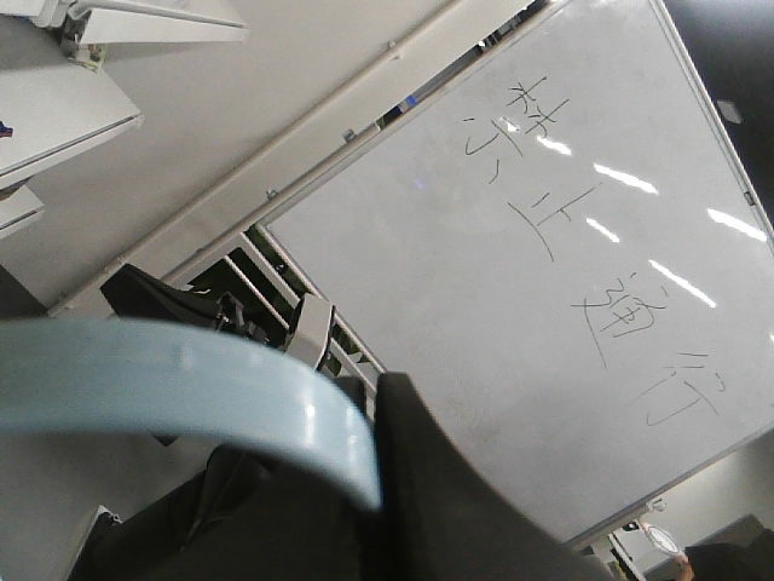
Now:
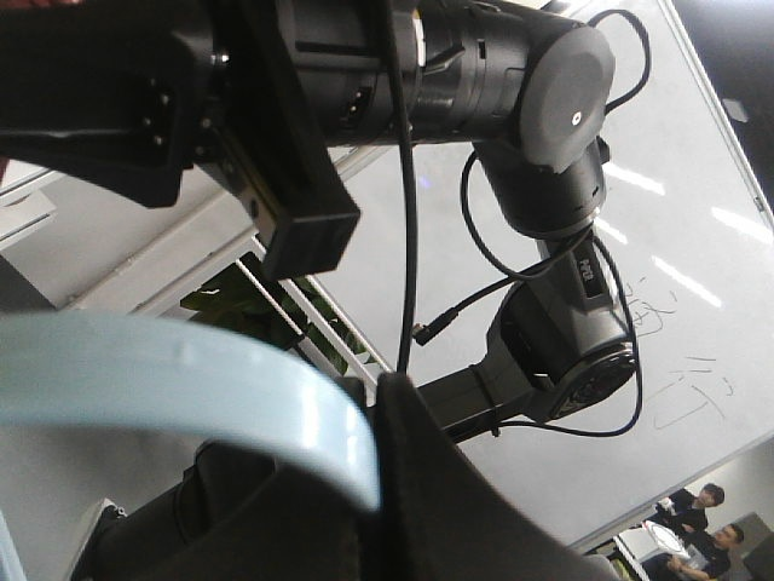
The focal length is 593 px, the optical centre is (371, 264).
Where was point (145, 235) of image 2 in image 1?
[135, 233]
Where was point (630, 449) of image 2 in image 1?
[623, 447]
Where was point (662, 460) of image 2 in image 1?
[655, 457]
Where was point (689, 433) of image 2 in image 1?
[682, 430]
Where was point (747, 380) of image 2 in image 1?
[740, 376]
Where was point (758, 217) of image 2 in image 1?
[749, 211]
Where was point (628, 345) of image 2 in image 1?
moved
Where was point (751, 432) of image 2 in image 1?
[744, 429]
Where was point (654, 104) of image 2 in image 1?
[644, 99]
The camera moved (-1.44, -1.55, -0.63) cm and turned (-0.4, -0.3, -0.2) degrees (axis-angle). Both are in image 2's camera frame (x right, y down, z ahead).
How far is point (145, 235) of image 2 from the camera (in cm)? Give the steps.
In image 1: (135, 233)
Lens distortion: small
Without the rotation = (135, 233) rotated by (0.4, 0.3, 0.2) degrees = (139, 228)
Disparity in y = 228 − 235 = -7 px, too small to triangulate
Depth ≈ 154.2 cm
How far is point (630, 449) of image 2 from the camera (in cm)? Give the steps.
In image 1: (623, 447)
Lens distortion: small
Without the rotation = (623, 447) rotated by (0.4, 0.3, 0.2) degrees = (625, 444)
Disparity in x = 625 − 630 = -5 px, too small to triangulate
Depth ≈ 142.2 cm
